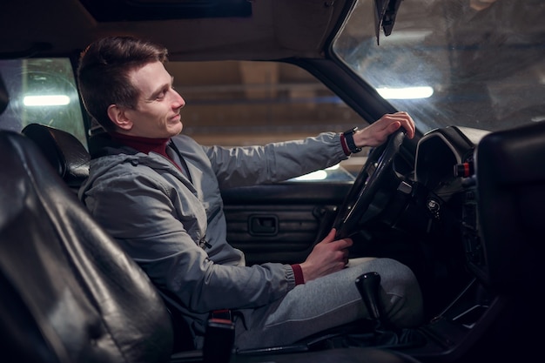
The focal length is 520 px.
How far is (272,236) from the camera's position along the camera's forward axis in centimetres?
220

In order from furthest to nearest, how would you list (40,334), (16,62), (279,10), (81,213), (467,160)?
(16,62)
(279,10)
(467,160)
(81,213)
(40,334)

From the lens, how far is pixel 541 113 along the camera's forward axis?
69.7 inches

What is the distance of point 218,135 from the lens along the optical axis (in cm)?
887

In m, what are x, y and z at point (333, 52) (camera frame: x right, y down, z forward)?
(0.25, -0.52, 2.11)

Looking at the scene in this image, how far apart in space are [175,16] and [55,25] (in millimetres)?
440

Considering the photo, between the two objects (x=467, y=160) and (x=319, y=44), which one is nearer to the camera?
(x=467, y=160)

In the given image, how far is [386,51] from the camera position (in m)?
2.18

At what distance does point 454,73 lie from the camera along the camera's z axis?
2.06 m

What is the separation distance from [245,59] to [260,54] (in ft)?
0.24

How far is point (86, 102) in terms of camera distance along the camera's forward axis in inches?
61.6

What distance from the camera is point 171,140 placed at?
5.75ft

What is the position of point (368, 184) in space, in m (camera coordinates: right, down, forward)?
(0.29, 0.01, 1.58)

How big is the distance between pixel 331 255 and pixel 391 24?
691 mm

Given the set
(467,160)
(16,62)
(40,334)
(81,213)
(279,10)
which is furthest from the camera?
(16,62)

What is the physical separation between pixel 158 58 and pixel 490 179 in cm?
98

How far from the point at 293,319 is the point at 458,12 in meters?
1.31

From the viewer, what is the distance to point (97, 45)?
150cm

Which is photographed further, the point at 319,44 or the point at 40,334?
the point at 319,44

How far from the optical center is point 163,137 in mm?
1562

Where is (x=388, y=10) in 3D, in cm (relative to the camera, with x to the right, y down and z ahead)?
(32, -48, 145)

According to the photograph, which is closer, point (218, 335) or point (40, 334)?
point (40, 334)

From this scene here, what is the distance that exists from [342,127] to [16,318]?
7424 millimetres
